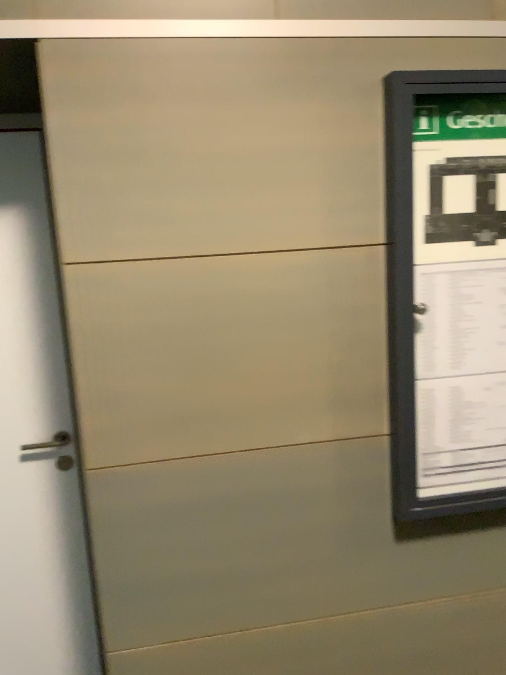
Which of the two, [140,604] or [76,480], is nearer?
[140,604]

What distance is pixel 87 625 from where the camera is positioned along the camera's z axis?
1996 mm

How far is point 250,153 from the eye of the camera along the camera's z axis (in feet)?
4.42

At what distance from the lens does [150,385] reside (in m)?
1.39

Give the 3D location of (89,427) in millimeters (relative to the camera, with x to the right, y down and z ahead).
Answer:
(-396, 237, 1382)

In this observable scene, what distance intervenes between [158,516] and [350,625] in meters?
0.64

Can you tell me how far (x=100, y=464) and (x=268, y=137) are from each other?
0.89m

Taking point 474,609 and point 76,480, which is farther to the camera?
point 76,480

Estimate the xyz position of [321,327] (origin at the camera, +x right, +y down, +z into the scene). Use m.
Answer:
(0.18, -0.01, 1.44)

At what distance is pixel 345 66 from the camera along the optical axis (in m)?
1.35

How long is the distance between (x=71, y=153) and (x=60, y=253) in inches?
9.0

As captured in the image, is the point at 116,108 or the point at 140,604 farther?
the point at 140,604

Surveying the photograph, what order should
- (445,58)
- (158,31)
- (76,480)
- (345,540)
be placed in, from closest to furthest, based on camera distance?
(158,31), (445,58), (345,540), (76,480)

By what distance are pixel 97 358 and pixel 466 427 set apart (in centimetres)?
100

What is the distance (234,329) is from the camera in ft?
4.62

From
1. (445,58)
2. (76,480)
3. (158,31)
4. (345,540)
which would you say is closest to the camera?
(158,31)

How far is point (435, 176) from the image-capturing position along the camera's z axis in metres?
1.43

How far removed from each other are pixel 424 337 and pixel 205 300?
1.89 ft

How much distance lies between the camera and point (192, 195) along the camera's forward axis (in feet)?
4.40

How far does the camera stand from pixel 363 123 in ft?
4.52

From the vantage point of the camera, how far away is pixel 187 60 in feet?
4.25

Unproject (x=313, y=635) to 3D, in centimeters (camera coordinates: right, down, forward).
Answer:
(17, 84, 157)

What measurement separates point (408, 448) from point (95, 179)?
3.34ft
